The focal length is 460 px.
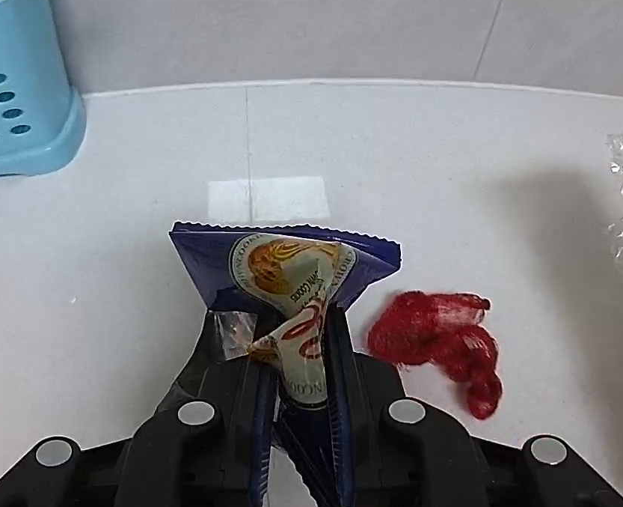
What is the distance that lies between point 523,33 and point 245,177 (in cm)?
25.8

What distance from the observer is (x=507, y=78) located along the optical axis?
1.191 ft

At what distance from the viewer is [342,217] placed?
28.0 centimetres

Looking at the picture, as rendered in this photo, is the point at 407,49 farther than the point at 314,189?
Yes

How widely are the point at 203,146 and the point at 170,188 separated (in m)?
0.041

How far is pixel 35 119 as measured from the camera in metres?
0.249

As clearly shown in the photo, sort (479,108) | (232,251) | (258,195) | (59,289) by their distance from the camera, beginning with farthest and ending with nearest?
(479,108), (258,195), (59,289), (232,251)

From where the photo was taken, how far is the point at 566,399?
22.6 cm

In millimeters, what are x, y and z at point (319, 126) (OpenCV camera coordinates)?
(6, -90, 320)

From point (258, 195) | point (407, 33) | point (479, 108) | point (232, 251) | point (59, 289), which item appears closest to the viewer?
point (232, 251)

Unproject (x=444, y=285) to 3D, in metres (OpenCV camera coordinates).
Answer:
(0.077, 0.019, 0.260)

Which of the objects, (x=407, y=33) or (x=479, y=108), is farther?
(x=479, y=108)

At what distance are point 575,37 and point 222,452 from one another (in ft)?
1.367

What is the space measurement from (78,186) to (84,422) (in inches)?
6.13

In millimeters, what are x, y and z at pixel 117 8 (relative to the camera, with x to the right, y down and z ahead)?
(-133, -167, 264)

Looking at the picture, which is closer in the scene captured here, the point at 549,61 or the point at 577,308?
the point at 577,308

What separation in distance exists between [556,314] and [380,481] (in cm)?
23.2

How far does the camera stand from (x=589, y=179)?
319 mm

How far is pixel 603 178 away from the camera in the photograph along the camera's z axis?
0.322 m

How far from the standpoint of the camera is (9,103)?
229 mm

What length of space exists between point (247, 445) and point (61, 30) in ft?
1.044

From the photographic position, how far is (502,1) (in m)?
0.294

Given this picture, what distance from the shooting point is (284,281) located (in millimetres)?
112
